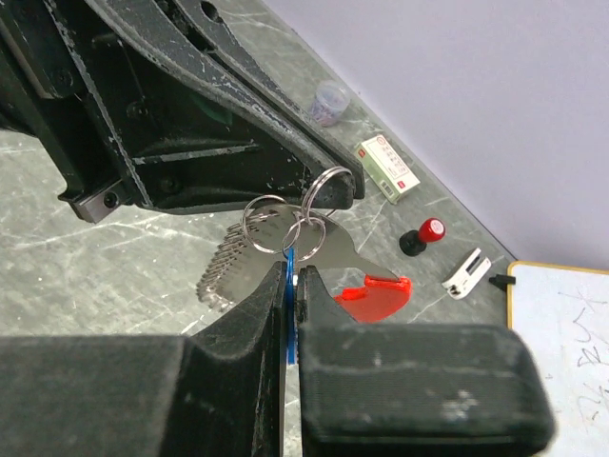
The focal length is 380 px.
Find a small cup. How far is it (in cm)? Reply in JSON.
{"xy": [333, 99], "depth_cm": 63.4}
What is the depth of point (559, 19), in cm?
48.0
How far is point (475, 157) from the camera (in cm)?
66.3
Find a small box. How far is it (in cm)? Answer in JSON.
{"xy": [385, 167], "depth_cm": 62.8}
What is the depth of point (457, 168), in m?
0.700
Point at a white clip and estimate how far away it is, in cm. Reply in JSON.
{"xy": [461, 280], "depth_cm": 59.6}
